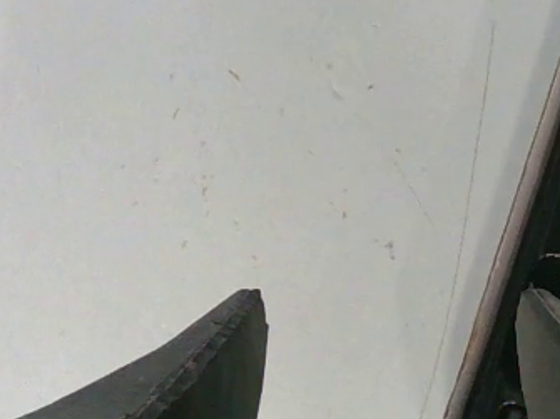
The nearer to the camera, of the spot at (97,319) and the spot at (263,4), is the spot at (263,4).
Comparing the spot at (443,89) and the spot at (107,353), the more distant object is the spot at (107,353).
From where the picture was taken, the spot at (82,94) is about 38.7 cm away.
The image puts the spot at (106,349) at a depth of 38.8 cm.
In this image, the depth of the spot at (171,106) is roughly 35.7 cm.
